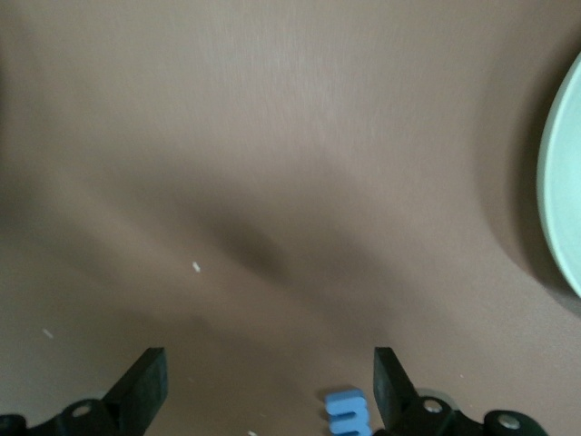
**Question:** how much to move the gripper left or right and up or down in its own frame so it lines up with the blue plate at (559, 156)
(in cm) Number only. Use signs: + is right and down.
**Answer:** [14.3, -9.4]

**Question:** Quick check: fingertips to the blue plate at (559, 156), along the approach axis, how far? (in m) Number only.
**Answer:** 0.018

